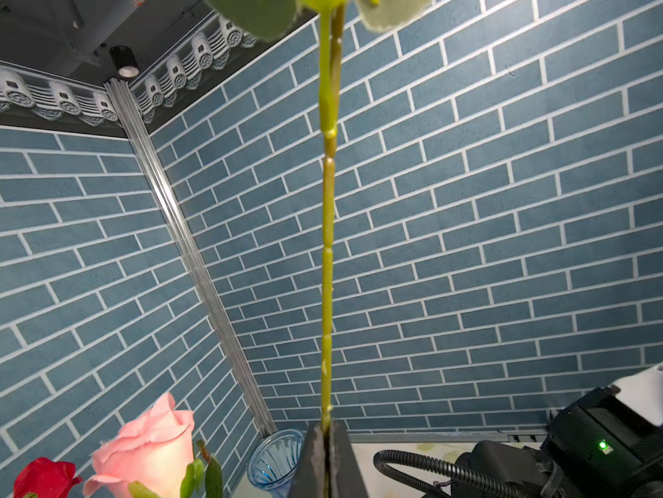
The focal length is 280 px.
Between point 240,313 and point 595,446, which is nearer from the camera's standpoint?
point 595,446

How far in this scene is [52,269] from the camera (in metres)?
0.468

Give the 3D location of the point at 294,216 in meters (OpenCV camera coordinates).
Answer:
(-0.084, -0.065, 0.629)

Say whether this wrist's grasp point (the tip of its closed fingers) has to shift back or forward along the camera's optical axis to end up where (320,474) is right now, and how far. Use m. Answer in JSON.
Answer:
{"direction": "back", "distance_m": 0.025}

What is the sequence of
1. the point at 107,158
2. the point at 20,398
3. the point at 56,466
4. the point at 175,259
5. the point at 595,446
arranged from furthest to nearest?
1. the point at 175,259
2. the point at 107,158
3. the point at 20,398
4. the point at 56,466
5. the point at 595,446

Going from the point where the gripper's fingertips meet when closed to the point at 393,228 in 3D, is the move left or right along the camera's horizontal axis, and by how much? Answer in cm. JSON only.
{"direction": "right", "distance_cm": 12.6}

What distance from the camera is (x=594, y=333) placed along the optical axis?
1.726ft

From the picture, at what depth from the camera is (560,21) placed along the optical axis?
17.02 inches

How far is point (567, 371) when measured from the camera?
556 millimetres

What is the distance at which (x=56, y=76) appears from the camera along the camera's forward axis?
1.811 feet

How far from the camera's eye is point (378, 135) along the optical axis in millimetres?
538

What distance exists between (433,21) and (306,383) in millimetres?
780

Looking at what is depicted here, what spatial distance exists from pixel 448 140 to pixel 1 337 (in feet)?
2.508

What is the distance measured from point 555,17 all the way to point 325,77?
555 mm

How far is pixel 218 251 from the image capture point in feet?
2.340

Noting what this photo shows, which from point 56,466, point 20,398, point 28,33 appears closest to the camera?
point 56,466

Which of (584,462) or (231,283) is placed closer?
(584,462)

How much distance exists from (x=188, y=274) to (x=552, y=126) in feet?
2.663

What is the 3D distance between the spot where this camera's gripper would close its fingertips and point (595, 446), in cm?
28.3

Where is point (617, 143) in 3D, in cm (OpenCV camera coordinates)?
(44.0, -15.1, 45.0)

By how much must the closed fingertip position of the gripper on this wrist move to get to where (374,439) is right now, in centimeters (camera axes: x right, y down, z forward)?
(11.0, 39.8, 59.4)

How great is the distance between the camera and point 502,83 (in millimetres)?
468

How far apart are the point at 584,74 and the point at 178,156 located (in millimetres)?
781

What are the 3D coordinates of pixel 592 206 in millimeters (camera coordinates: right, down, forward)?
(434, -64, 478)

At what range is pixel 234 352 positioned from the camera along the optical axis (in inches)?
30.39

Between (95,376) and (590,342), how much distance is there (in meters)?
0.926

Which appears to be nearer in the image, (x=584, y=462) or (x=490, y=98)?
(x=584, y=462)
